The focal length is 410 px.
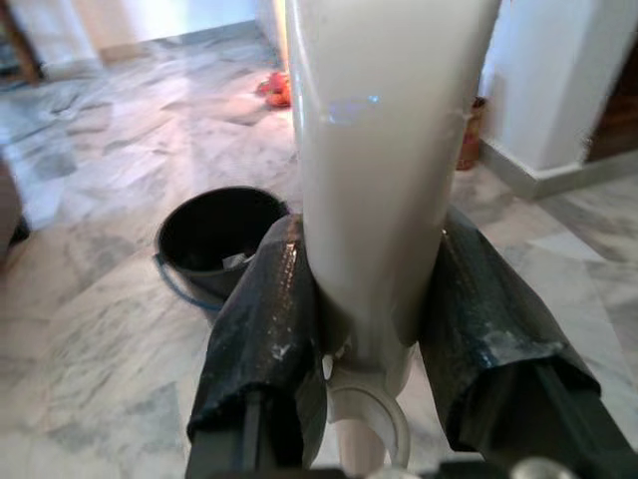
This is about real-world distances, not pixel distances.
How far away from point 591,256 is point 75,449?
1.266 metres

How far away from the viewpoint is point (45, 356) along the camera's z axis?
0.975m

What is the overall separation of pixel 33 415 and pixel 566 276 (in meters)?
1.267

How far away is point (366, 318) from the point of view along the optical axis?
6.6cm

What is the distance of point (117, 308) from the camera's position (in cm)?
106.1

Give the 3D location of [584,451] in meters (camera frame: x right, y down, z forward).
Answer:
(0.044, 0.036, 0.068)

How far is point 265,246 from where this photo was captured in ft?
0.238

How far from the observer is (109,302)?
3.540 ft

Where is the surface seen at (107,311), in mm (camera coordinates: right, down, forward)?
(-563, 197, 1059)

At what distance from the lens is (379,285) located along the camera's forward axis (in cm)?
6.2

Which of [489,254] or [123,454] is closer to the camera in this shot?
[489,254]

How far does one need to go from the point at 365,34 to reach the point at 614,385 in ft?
3.282

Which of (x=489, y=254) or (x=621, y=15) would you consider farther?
(x=621, y=15)

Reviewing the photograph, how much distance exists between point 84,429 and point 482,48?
1.037 m

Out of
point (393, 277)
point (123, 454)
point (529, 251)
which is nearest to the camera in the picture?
point (393, 277)

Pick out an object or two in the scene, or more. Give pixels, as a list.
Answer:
- pale dustpan handle (384, 150)

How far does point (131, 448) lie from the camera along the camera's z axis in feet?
2.666

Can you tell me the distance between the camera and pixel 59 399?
0.897m
